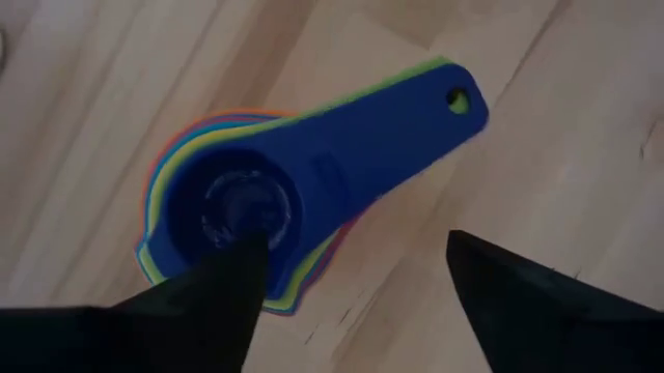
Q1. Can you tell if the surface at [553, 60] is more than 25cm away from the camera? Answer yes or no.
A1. No.

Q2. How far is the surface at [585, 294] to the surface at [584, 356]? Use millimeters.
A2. That's roughly 14mm.

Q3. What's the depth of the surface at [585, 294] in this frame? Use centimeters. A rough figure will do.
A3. It's 7cm away.

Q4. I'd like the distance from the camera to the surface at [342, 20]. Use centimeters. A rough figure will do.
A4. Roughly 18cm.

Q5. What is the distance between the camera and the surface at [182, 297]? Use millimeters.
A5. It's roughly 61mm from the lens.

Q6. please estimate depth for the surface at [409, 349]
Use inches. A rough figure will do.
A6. I'd say 7in.

